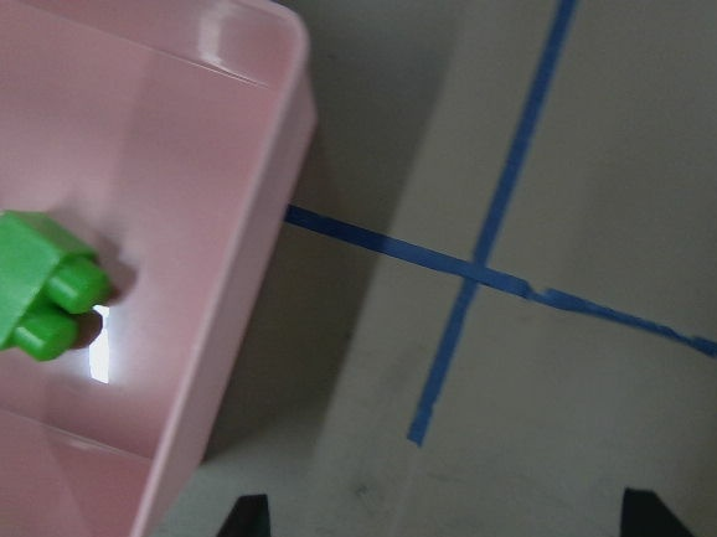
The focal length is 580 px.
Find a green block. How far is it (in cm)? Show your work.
Location: (53, 282)
Opposite edges: (55, 222), (55, 357)
Apparent size = 357 − 222 = 135 px
Actual size ≈ 7.2 cm
Depth = focal length × actual size / apparent size = 580 × 7.2 / 135 = 30.9 cm
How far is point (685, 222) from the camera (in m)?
0.323
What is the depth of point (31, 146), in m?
0.308
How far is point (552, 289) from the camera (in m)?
0.325
